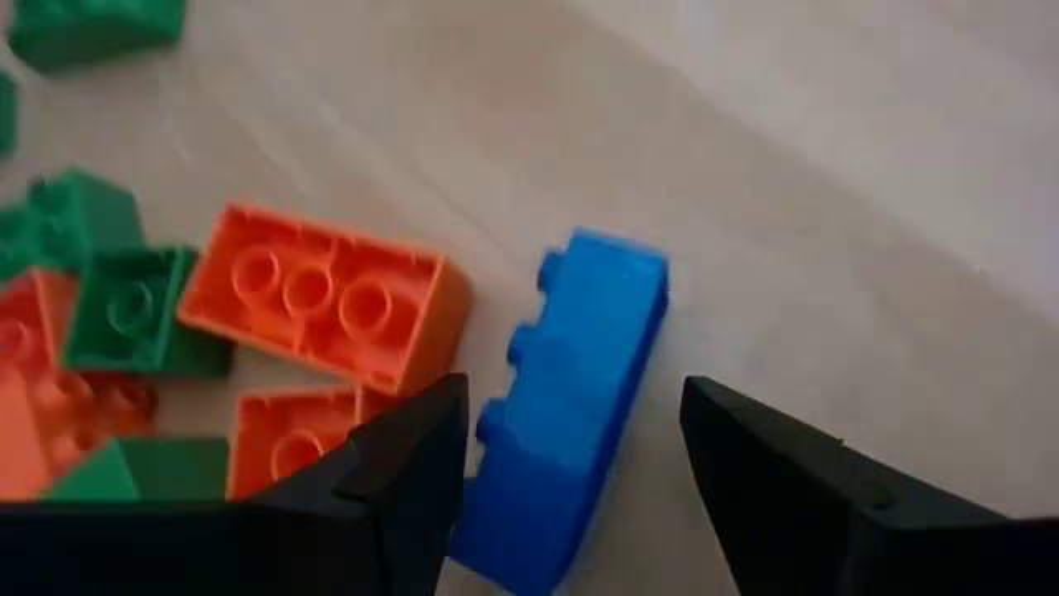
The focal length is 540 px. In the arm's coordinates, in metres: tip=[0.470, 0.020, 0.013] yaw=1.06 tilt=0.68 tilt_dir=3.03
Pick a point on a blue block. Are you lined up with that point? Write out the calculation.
Blue block: at (563, 398)
Spot straight below the gripper: (585, 390)
Offset right in the picture ≈ -0.001 m
Offset up in the picture ≈ -0.003 m
Picture right, in the arm's axes = (cos(yaw), sin(yaw)) = (cos(1.06), sin(1.06)) = (0.489, 0.872)
Picture up, in the arm's axes = (-sin(yaw), cos(yaw)) = (-0.872, 0.489)
Move = offset right × picture right + offset up × picture up = -0.001 × (0.489, 0.872) + (-0.003) × (-0.872, 0.489) = (0.002, -0.002) m
Goal = tip + move = (0.470, 0.020) + (0.002, -0.002) = (0.472, 0.018) m
Distance to move = √(0.002² + (-0.002)²) = 0.003 m
Lined up (within 0.02 m)? 0.003 < 0.02, so yes
